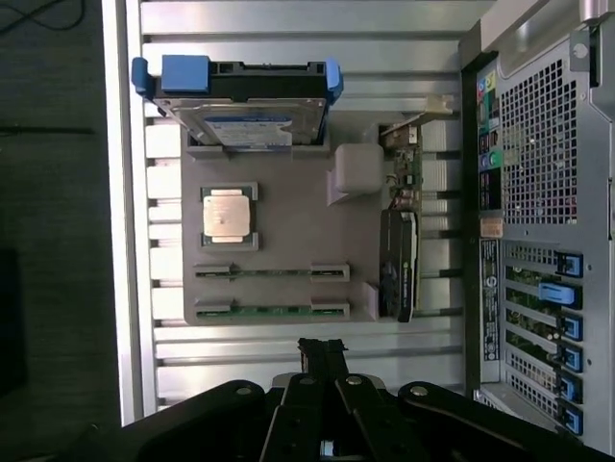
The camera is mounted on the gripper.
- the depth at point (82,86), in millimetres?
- 1198 millimetres.
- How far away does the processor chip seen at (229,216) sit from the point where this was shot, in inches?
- 13.9 inches.
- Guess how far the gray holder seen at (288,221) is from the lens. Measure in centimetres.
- 36.9 centimetres.
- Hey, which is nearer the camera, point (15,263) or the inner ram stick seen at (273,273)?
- The inner ram stick seen at (273,273).
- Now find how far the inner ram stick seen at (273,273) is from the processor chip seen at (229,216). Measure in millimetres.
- 70 millimetres.
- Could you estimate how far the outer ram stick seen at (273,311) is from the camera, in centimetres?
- 35.5 centimetres.
